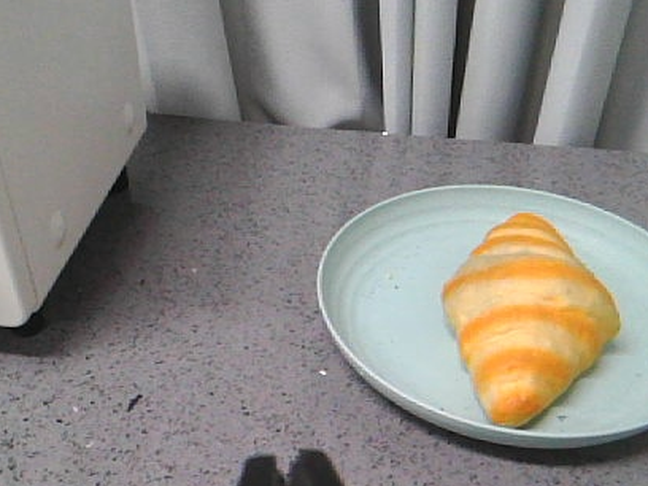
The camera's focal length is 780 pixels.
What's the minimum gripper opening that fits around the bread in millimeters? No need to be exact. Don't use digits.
seventy-five millimetres

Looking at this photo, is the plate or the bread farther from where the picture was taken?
the plate

